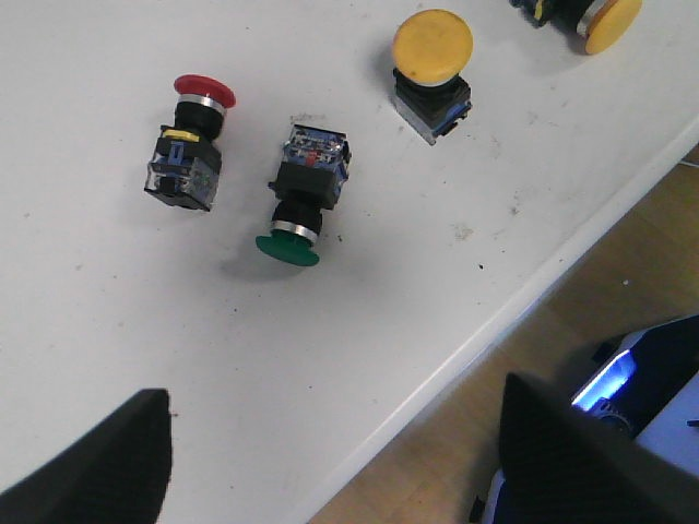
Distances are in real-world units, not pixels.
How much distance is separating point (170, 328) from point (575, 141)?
0.797 ft

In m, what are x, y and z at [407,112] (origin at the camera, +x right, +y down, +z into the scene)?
(0.032, -0.069, 0.295)

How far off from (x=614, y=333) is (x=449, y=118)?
0.819 metres

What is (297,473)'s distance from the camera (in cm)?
27.5

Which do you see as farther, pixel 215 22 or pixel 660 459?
pixel 215 22

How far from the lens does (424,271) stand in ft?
0.937

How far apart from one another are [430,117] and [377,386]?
141 millimetres

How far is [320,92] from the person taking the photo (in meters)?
0.316

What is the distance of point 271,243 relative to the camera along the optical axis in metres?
0.272

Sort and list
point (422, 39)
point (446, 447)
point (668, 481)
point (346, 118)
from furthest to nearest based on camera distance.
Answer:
point (446, 447)
point (346, 118)
point (422, 39)
point (668, 481)

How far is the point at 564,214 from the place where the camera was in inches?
11.04

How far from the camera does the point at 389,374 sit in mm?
277

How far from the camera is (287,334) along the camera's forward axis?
11.39 inches

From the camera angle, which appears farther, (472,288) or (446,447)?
(446,447)

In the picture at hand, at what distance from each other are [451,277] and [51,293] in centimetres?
22.9

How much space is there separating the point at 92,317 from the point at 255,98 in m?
0.157

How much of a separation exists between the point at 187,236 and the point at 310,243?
3.13 inches

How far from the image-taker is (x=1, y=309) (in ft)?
1.034

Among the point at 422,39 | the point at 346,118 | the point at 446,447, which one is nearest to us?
the point at 422,39

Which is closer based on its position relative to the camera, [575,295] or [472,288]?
[472,288]

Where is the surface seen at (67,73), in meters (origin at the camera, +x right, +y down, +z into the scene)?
(-0.177, -0.103, 0.339)

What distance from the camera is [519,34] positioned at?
30.7cm

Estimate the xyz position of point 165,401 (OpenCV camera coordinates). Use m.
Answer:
(-0.034, 0.030, 0.100)
